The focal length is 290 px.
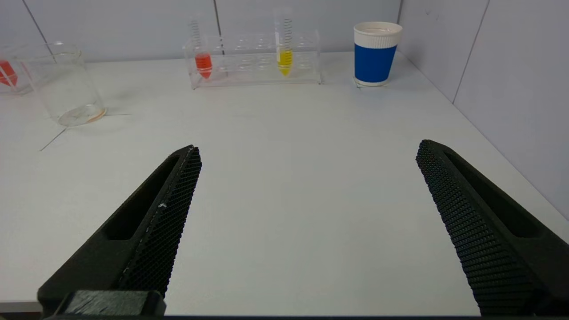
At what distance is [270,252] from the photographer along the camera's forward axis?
25.1 cm

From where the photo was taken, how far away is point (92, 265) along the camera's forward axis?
69mm

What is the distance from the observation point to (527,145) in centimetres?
30.8

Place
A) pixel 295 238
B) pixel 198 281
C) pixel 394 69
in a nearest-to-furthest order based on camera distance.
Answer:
pixel 198 281, pixel 295 238, pixel 394 69

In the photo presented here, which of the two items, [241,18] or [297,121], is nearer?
[297,121]

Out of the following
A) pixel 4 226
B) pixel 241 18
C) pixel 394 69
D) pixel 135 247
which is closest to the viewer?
pixel 135 247

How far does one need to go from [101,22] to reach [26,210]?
0.505 metres

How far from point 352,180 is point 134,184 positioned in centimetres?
24.7

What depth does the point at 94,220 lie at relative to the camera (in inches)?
11.33

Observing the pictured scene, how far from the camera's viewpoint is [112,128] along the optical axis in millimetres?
430

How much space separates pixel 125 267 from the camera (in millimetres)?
69

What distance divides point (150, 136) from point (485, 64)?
1.509 feet

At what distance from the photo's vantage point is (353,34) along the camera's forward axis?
2.144 feet

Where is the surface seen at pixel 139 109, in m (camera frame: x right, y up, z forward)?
(-0.241, 0.089, 0.473)

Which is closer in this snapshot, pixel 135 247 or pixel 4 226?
pixel 135 247

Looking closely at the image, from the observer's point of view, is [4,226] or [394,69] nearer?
[4,226]

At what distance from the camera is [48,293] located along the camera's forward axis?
0.206ft

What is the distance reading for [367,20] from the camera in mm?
637

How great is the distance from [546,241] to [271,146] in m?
0.319

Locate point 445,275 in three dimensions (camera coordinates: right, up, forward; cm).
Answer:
(12.6, -8.8, 22.7)

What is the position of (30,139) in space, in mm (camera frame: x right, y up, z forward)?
(-369, 35, 414)

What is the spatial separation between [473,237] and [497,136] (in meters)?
0.341

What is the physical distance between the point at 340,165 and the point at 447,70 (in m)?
0.272
